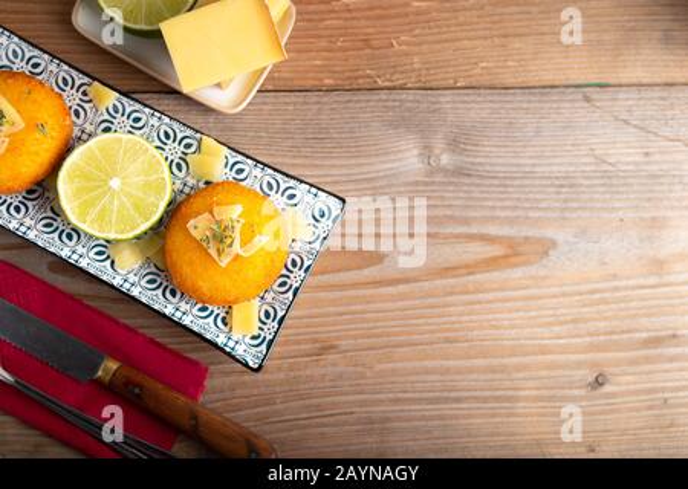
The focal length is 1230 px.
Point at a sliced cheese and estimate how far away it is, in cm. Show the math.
Location: (136, 251)
Endpoints: (113, 260), (164, 242)
Apparent size = √((164 - 113)² + (260 - 242)²) = 54 px
Actual size ≈ 2.7 cm
Depth = focal length · actual size / apparent size = 1230 · 2.7 / 54 = 61.5 cm
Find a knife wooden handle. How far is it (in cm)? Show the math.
Location: (184, 413)
Endpoints: (101, 369), (272, 457)
Apparent size = √((272 - 101)² + (457 - 369)²) = 192 px
Actual size ≈ 9.5 cm
Depth = focal length · actual size / apparent size = 1230 · 9.5 / 192 = 60.9 cm
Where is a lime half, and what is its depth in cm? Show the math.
Location: (115, 187)
Endpoints: (58, 194), (170, 179)
Apparent size = √((170 - 58)² + (194 - 179)²) = 113 px
Actual size ≈ 5.5 cm
Depth = focal length · actual size / apparent size = 1230 · 5.5 / 113 = 59.9 cm
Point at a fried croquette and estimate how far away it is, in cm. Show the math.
Location: (239, 268)
Endpoints: (175, 283), (279, 210)
Apparent size = √((279 - 175)² + (283 - 210)²) = 127 px
Actual size ≈ 6.2 cm
Depth = focal length · actual size / apparent size = 1230 · 6.2 / 127 = 60.0 cm
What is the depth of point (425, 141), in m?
0.65
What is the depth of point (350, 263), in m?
0.64
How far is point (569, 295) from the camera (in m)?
0.65
